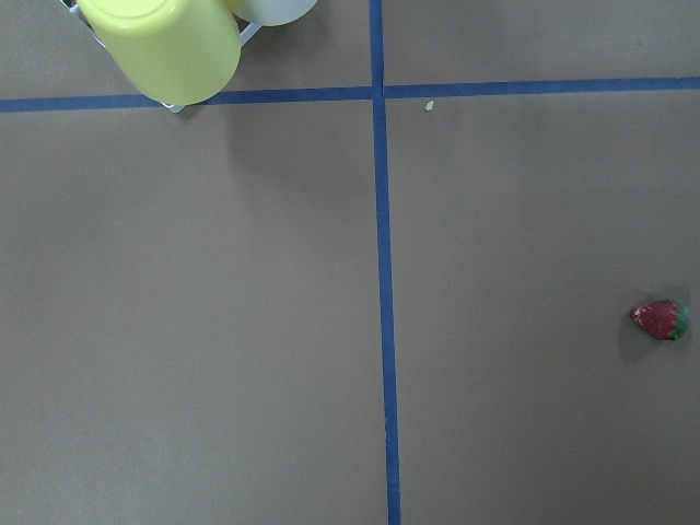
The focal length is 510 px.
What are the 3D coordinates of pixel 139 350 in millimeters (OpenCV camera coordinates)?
(-163, 66, 393)

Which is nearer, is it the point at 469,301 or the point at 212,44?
the point at 212,44

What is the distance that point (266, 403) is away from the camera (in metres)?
0.395

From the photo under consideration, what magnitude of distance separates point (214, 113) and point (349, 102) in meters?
0.104

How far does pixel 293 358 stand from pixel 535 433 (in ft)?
0.649

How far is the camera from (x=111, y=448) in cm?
39.4

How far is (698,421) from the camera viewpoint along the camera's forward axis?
39.9 cm

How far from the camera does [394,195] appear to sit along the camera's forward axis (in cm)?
39.4

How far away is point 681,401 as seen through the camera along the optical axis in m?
0.399

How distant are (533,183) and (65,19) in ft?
1.254

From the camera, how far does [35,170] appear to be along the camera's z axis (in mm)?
390

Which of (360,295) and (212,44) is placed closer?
(212,44)

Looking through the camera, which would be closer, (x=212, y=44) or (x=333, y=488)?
(x=212, y=44)

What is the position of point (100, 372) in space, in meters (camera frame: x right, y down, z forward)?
(-0.194, 0.083, 0.393)

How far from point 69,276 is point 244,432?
0.594ft

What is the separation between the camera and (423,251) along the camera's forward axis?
0.395 meters

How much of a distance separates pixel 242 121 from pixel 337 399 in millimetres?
227

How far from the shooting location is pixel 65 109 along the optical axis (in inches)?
15.34

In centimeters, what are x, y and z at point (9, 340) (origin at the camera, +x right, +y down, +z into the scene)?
(-26.4, 5.8, 39.2)

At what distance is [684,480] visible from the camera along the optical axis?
0.400 metres

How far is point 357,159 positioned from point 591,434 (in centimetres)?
28.3
